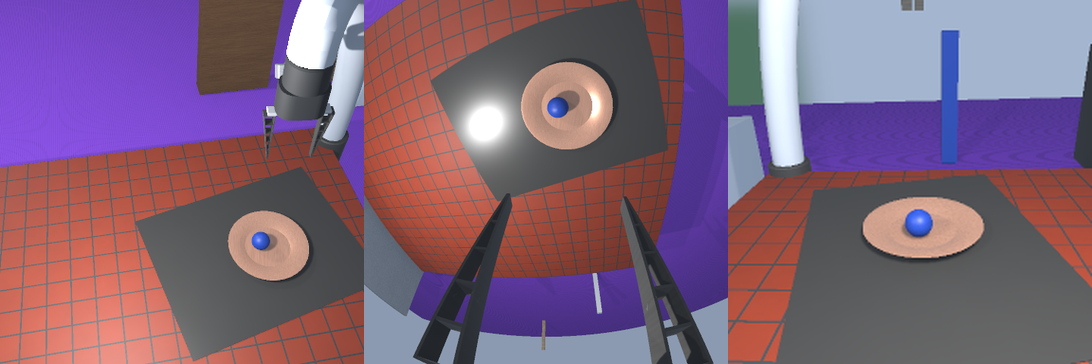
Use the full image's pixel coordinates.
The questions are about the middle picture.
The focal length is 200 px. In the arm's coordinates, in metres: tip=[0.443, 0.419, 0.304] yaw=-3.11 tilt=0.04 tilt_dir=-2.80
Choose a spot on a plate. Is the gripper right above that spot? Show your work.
Plate: pixel (580, 98)
Spot straight below the gripper: (563, 109)
Gap right in the picture ~ 0.032 m
Gap up in the picture ~ 0.013 m
Picture right, in the arm's axes = (cos(yaw), sin(yaw)) = (cos(-3.11), sin(-3.11)) = (-1.000, -0.032)
Picture up, in the arm's axes = (-sin(yaw), cos(yaw)) = (0.032, -1.000)
Move = gap right * picture right + gap up * picture up = 0.032 * (-1.000, -0.032) + 0.013 * (0.032, -1.000) = (-0.032, -0.014) m
Goal = tip + move = (0.443, 0.419) + (-0.032, -0.014) = (0.411, 0.405) m
Length of the move = sqrt((-0.032)**2 + (-0.014)**2) = 0.035 m
Lined up (within 0.02 m)? 0.035 >= 0.02, so no
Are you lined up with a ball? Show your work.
Ball: pixel (557, 107)
Spot straight below the gripper: (563, 109)
Gap right in the picture ~ -0.011 m
Gap up in the picture ~ 0.003 m
Picture right, in the arm's axes = (cos(yaw), sin(yaw)) = (cos(-3.11), sin(-3.11)) = (-1.000, -0.032)
Picture up, in the arm's axes = (-sin(yaw), cos(yaw)) = (0.032, -1.000)
Move = gap right * picture right + gap up * picture up = -0.011 * (-1.000, -0.032) + 0.003 * (0.032, -1.000) = (0.011, -0.003) m
Goal = tip + move = (0.443, 0.419) + (0.011, -0.003) = (0.454, 0.416) m
Length of the move = sqrt(0.011**2 + (-0.003)**2) = 0.011 m
Lined up (within 0.02 m)? 0.011 < 0.02, so yes
